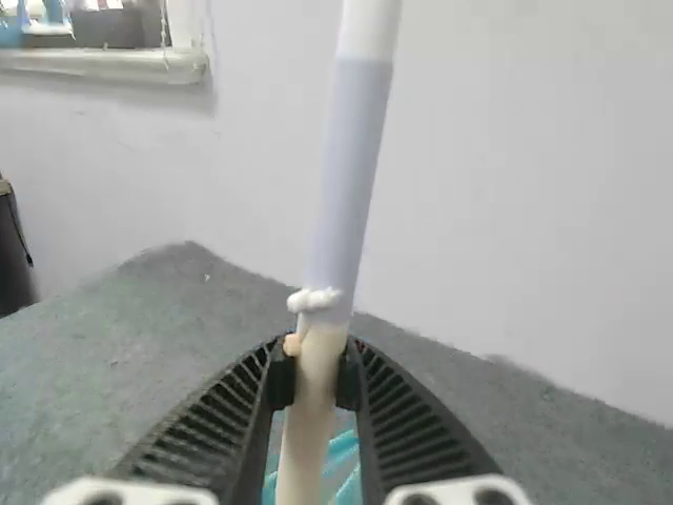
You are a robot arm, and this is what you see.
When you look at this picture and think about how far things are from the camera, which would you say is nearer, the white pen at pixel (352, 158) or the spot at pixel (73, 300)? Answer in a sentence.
For the white pen at pixel (352, 158) versus the spot at pixel (73, 300), closer to the camera is the white pen at pixel (352, 158).
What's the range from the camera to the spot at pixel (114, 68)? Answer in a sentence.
Relative to the camera, the spot at pixel (114, 68) sits at a depth of 0.615 m.
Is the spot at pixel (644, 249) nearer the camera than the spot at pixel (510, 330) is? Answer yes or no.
yes
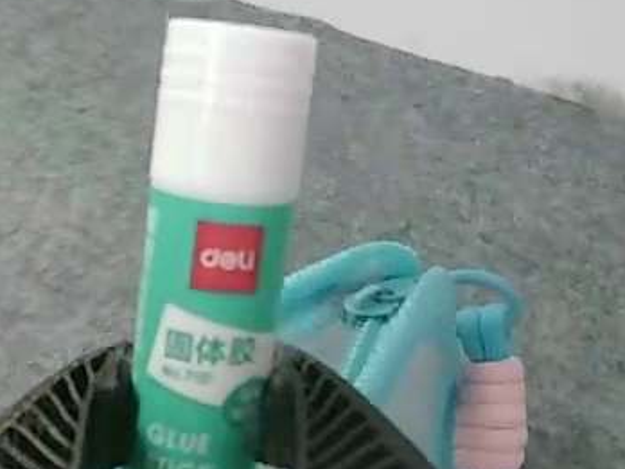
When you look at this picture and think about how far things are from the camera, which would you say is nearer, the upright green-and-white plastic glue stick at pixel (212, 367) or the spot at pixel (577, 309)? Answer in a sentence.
For the upright green-and-white plastic glue stick at pixel (212, 367) versus the spot at pixel (577, 309), closer to the camera is the upright green-and-white plastic glue stick at pixel (212, 367).
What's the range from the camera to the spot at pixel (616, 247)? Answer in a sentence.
Relative to the camera, the spot at pixel (616, 247) sits at a depth of 0.471 m.
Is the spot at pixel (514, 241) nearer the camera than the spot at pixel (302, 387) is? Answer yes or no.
no
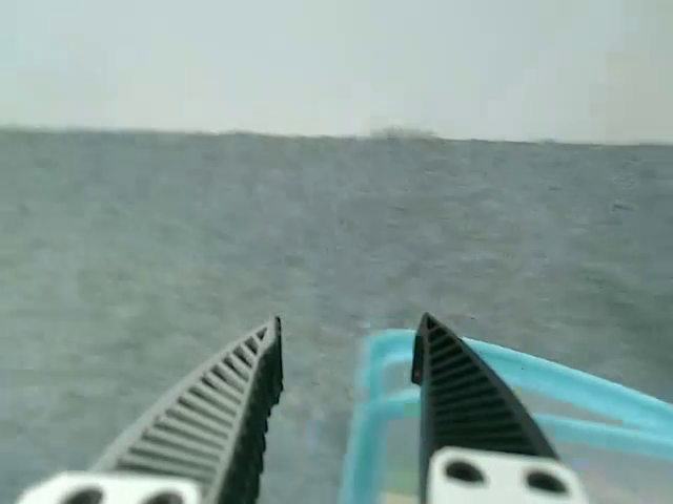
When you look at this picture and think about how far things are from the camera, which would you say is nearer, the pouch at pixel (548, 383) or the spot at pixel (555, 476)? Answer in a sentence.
For the pouch at pixel (548, 383) versus the spot at pixel (555, 476), closer to the camera is the spot at pixel (555, 476).
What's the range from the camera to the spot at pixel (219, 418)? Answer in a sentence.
Relative to the camera, the spot at pixel (219, 418) sits at a depth of 0.090 m.
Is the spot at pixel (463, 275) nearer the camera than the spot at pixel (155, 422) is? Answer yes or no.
no
